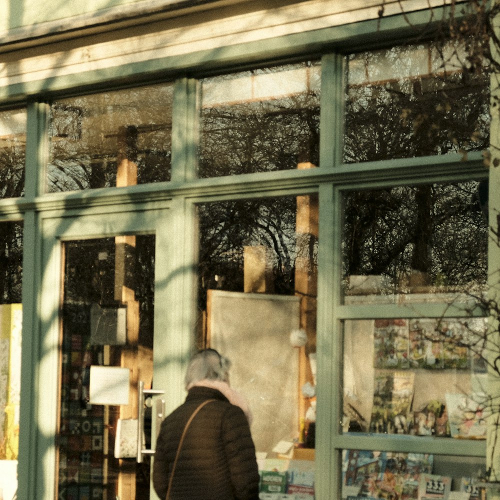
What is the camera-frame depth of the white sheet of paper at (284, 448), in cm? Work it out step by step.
Edges: (273, 447), (293, 447)
Physical size across the view ≈ 12.1 cm
Size in the image = 293 − 273 = 20 px
Focal length ≈ 1010 px
Depth = focal length × physical size / size in the image = 1010 × 12.1 / 20 = 611.0 cm
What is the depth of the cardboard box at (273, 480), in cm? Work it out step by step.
Edges: (260, 482), (287, 482)
Physical size across the view ≈ 16.8 cm
Size in the image = 287 − 260 = 27 px
Depth = focal length × physical size / size in the image = 1010 × 16.8 / 27 = 628.4 cm
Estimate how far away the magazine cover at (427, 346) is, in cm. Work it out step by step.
Edges: (425, 318), (425, 367)
Physical size across the view ≈ 27.8 cm
Size in the image = 367 − 318 = 49 px
Depth = focal length × physical size / size in the image = 1010 × 27.8 / 49 = 573.0 cm
